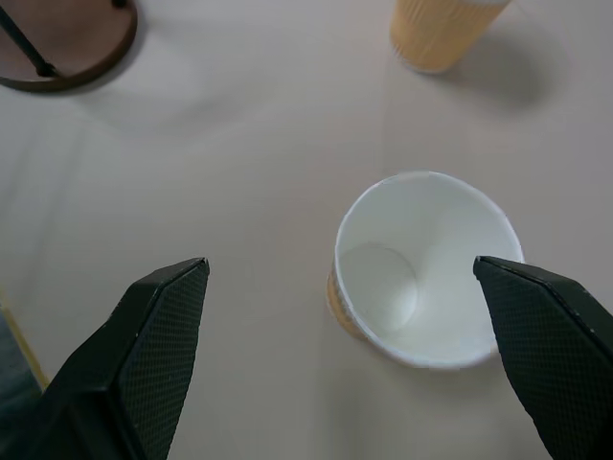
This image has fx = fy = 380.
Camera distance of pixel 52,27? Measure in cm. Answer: Close to 23 centimeters.
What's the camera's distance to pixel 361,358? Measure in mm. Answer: I'd estimate 206 millimeters.
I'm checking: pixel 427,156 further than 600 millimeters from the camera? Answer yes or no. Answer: No
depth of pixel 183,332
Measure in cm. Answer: The depth is 8 centimeters.
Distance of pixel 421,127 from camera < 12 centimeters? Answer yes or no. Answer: No
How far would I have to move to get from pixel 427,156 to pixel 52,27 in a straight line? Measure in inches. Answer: About 10 inches.
